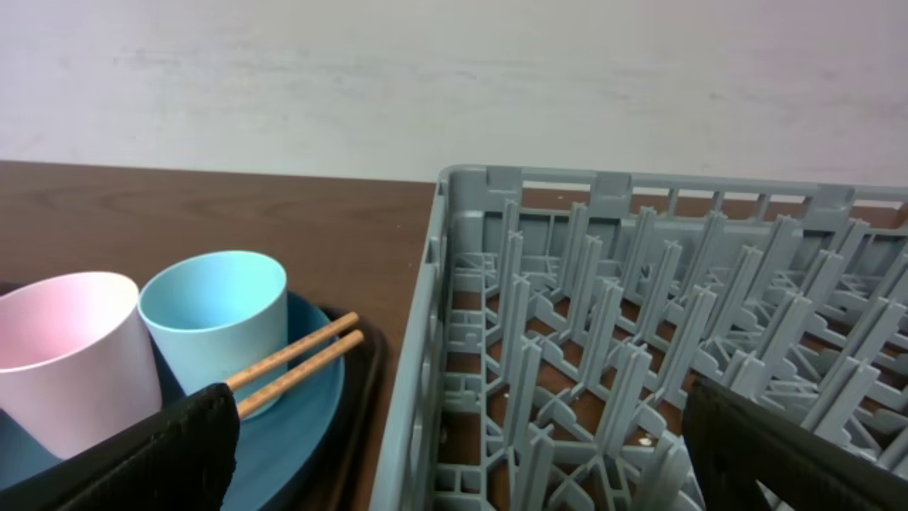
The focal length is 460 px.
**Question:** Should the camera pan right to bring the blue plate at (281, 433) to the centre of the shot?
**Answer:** no

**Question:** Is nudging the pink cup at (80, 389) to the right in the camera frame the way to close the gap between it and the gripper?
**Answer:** yes

